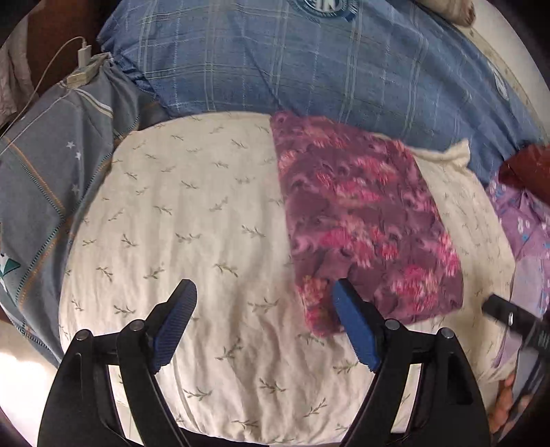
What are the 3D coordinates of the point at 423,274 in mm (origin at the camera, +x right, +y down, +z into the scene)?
(170, 53, 179)

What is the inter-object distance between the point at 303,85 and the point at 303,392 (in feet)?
1.555

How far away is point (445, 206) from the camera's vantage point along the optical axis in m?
0.304

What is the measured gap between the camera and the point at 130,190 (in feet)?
0.781

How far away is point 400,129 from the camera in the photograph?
37.3cm

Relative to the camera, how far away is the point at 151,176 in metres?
0.255

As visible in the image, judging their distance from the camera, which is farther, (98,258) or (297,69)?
(297,69)

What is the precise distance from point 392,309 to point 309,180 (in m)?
0.166

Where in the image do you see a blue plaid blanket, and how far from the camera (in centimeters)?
(309, 65), 32.3 centimeters

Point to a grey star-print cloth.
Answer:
(52, 165)

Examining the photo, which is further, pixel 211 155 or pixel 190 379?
pixel 211 155

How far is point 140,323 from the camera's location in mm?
72

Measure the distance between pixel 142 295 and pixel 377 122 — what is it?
0.507m

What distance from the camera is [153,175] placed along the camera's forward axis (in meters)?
0.255

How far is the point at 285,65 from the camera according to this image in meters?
0.326

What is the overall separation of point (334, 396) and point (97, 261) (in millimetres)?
280

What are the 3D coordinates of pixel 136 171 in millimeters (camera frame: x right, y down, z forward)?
(-189, -79, 259)

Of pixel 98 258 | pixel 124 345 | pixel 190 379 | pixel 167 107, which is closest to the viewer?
pixel 124 345

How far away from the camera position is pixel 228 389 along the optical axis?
0.135 m
